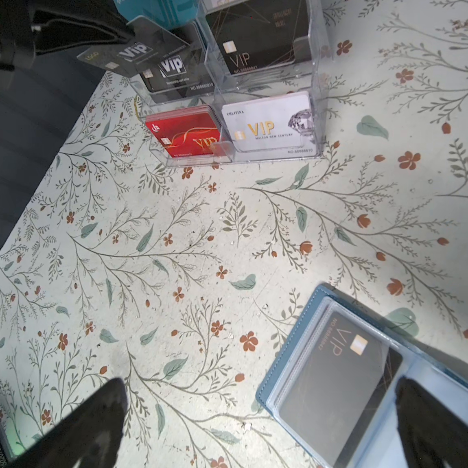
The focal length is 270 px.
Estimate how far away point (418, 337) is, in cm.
19.8
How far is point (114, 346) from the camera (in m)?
0.307
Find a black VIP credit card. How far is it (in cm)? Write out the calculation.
Position in the image: (256, 27)
Endpoints: (216, 42), (308, 24)
Size in pixels = √((308 − 216)² + (42 − 24)²) = 94 px
True size ≈ 8.3 cm
Distance from the camera = focal length × true size / size in pixels = 270 × 8.3 / 94 = 23.8 cm
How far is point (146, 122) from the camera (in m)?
0.298
